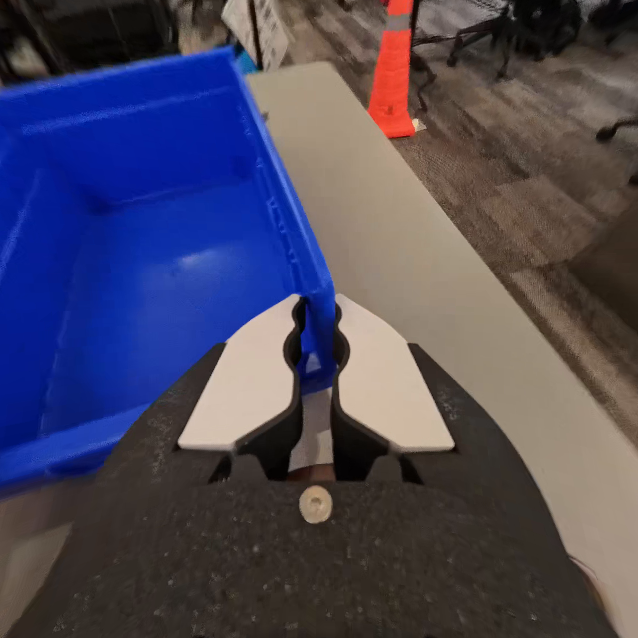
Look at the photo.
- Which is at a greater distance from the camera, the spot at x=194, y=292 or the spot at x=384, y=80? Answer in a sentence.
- When the spot at x=194, y=292 and the spot at x=384, y=80 are compared by camera distance, the farther is the spot at x=384, y=80.
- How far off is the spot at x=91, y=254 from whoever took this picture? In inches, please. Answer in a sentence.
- From the lens, the spot at x=91, y=254 is about 9.9 inches away.
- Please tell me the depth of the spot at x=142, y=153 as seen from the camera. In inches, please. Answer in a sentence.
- From the lens, the spot at x=142, y=153 is about 10.3 inches away.
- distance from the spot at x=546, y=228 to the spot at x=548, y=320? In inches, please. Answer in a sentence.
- In the real scene, the spot at x=546, y=228 and the spot at x=548, y=320 are separated by 19.1 inches, point to point.
